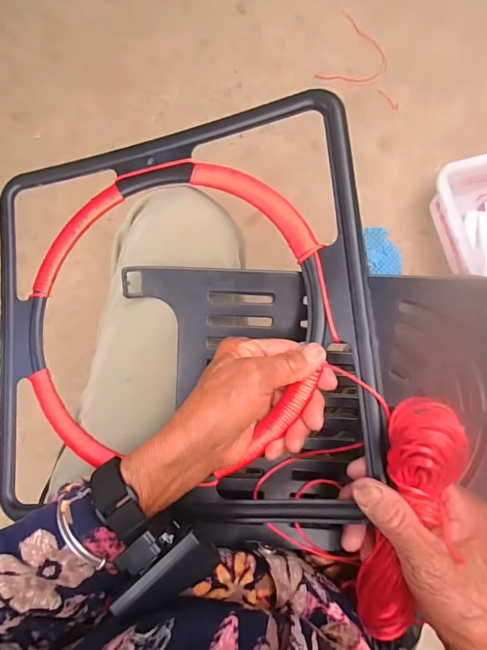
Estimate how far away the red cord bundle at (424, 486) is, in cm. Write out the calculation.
Edges: (434, 402), (385, 643)
Actual size ≈ 17.2 cm
Size in the image = sqrt((434 - 385)^2 + (643 - 402)^2) = 246 px
Focal length ≈ 390 px
Distance from the camera = focal length * actual size / size in the image = 390 * 17.2 / 246 = 27.3 cm
